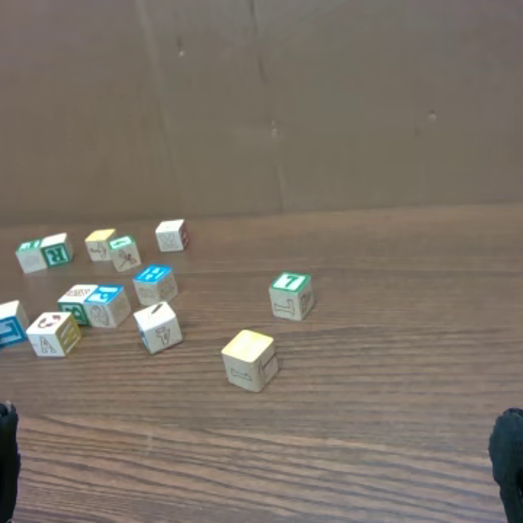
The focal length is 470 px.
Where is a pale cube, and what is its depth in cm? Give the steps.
Pixel: (250, 358)
Edge pixels: (230, 381), (272, 339)
Size in the image = √((272 - 230)² + (381 - 339)²) = 59 px
Real size ≈ 4.6 cm
Distance from the camera = focal length · real size / size in the image = 470 · 4.6 / 59 = 36.6 cm
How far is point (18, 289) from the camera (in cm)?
55.8
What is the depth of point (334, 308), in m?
0.428
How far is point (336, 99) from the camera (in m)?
0.559
